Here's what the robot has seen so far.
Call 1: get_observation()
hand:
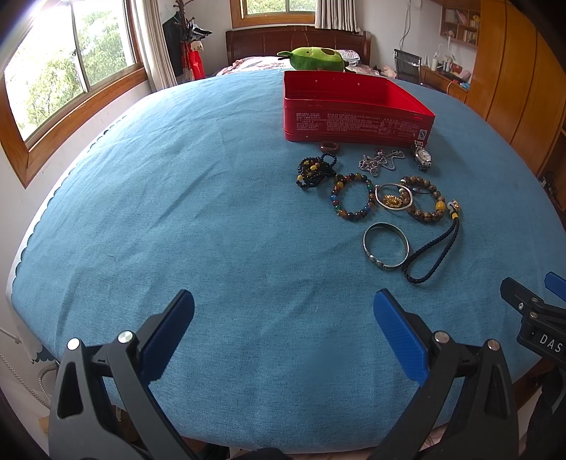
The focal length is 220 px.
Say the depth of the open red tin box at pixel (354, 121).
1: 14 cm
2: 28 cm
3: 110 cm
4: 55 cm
2
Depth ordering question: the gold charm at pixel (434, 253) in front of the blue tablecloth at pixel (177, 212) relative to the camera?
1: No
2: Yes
2
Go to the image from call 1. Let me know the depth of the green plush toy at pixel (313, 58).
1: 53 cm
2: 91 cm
1
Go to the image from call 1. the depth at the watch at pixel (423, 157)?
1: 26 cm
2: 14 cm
1
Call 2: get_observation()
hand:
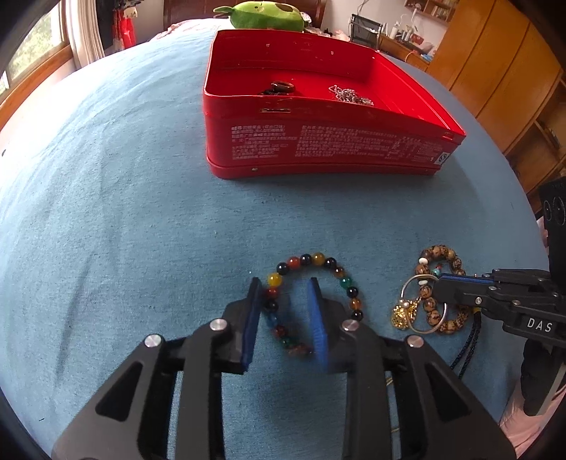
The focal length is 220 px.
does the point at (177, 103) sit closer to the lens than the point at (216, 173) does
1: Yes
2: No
2
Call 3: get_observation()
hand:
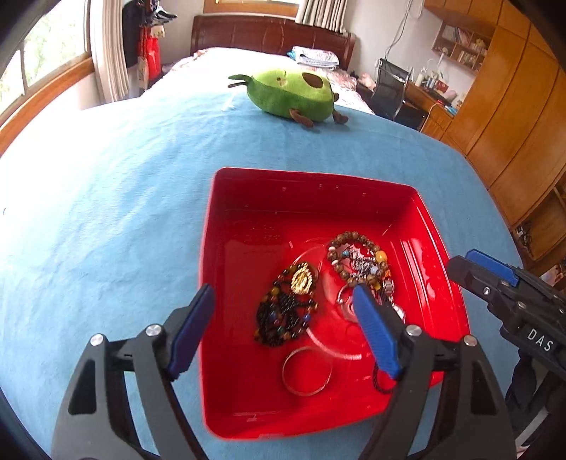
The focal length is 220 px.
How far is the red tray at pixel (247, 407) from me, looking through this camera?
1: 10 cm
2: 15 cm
2
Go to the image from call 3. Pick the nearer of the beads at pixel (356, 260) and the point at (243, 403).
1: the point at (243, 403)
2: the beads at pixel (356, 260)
1
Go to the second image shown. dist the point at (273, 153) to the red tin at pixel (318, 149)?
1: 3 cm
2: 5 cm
1
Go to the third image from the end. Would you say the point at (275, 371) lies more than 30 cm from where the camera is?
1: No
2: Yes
1
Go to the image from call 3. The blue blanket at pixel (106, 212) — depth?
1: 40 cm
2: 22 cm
2
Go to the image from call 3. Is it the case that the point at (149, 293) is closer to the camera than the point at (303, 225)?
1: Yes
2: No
1
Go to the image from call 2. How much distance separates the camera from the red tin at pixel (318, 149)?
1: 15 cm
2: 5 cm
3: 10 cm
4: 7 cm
1
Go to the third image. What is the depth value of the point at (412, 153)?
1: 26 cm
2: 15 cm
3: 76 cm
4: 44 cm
4
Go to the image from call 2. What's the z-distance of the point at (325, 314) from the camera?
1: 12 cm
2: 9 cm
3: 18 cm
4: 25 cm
2
